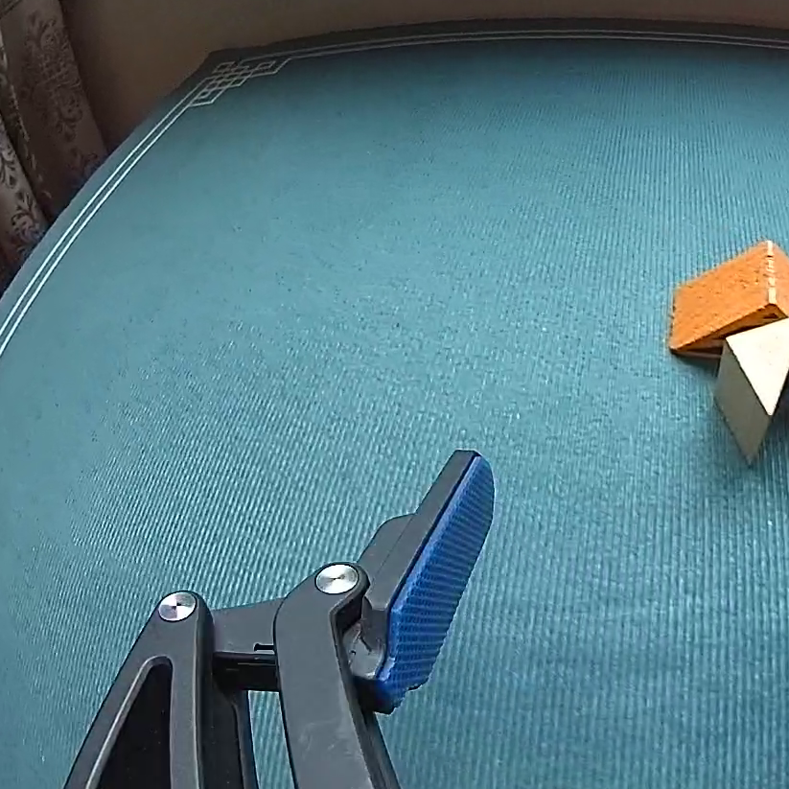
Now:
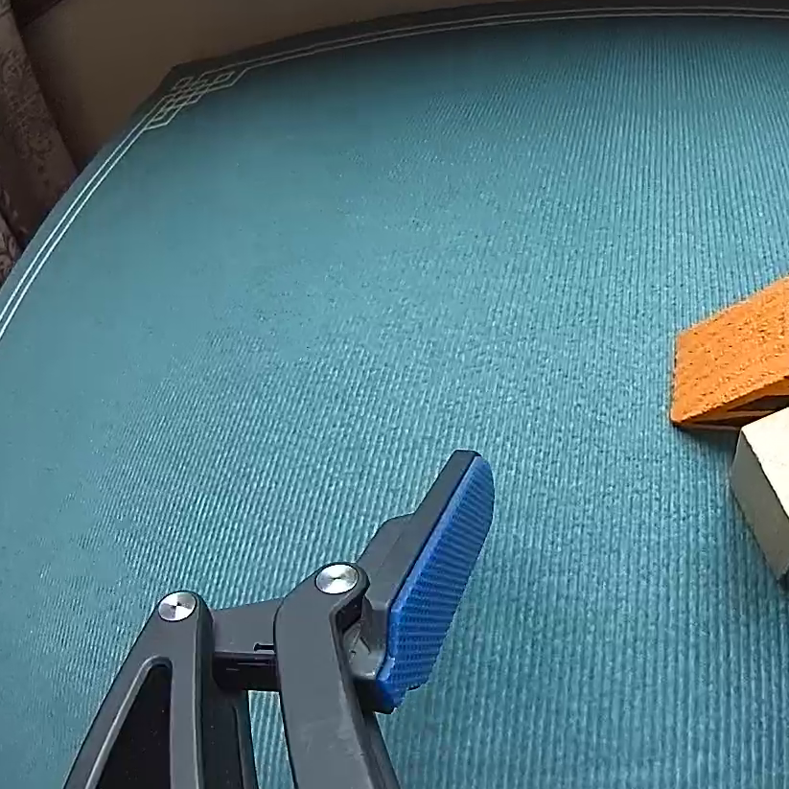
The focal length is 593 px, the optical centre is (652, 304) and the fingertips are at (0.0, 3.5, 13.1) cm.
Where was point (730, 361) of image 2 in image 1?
[717, 303]
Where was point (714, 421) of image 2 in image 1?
[704, 348]
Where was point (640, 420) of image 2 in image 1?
[646, 347]
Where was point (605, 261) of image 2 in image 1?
[617, 233]
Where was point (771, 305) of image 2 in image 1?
[749, 262]
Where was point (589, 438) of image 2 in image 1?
[607, 359]
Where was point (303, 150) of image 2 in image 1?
[349, 133]
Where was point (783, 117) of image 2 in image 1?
[764, 128]
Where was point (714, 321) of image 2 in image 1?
[705, 277]
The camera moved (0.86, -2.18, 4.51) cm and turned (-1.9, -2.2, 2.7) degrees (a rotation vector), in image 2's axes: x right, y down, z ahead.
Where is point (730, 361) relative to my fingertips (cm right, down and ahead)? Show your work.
In image 1: (717, 303)
Lens distortion: small
With the camera's turn undone = (717, 303) rotated by (1.9, 2.2, -2.7) degrees = (740, 280)
Disparity in y = 280 − 361 = -81 px
Pixels from centre = 280 − 304 = -24 px
Depth = (focal length × move down − pixels from centre × move ahead) / disparity = (593 × (-2.18) − (-24) × 4.51) / (-81) = (-1292.74 − (-108.24)) / (-81) = -1184.5 / (-81) = 14.6 cm
Right of the camera = (x − centre x) × depth / focal length = (730 − 652) × 14.6 / 593 = 1.9 cm
Down from the camera = (y − centre y) × depth / focal length = (361 − 304) × 14.6 / 593 = 1.4 cm
From the fingertips = (right, down, depth) − fingertips = (1.9, 1.4, 14.6) − (0.0, 3.5, 13.1) = (1.9, -2.1, 1.5) cm
Is that point where the fingertips would close? no
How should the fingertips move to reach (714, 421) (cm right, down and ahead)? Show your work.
In image 1: (704, 348)
Lens distortion: small
With the camera's turn undone = (704, 348) rotated by (1.9, 2.2, -2.7) degrees = (728, 325)
Disparity in y = 325 − 421 = -96 px
Pixels from centre = 325 − 304 = 21 px
Depth = (focal length × move down − pixels from centre × move ahead) / disparity = (593 × (-2.18) − 21 × 4.51) / (-96) = (-1292.74 − 94.71) / (-96) = -1387.45 / (-96) = 14.5 cm
Right of the camera = (x − centre x) × depth / focal length = (714 − 652) × 14.5 / 593 = 1.5 cm
Down from the camera = (y − centre y) × depth / focal length = (421 − 304) × 14.5 / 593 = 2.9 cm
From the fingertips = (right, down, depth) − fingertips = (1.5, 2.9, 14.5) − (0.0, 3.5, 13.1) = (1.5, -0.6, 1.4) cm
Is that point where the fingertips would close? maybe
